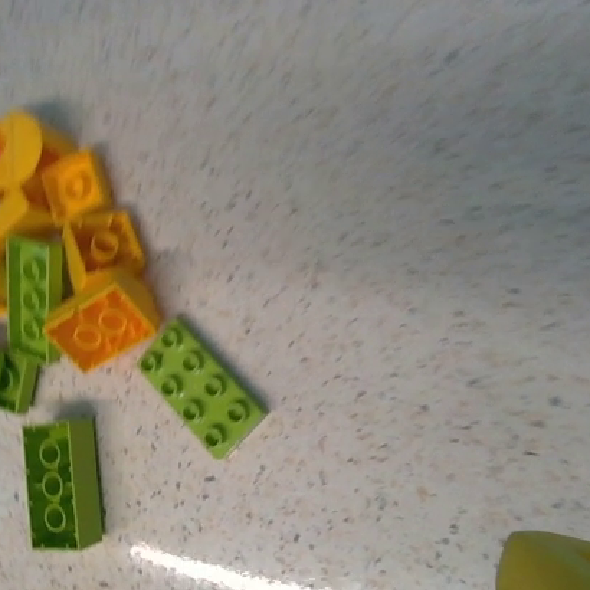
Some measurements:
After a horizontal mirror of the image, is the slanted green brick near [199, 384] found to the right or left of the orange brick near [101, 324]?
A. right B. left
B. left
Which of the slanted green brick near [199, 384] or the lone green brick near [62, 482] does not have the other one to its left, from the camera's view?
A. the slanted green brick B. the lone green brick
B. the lone green brick
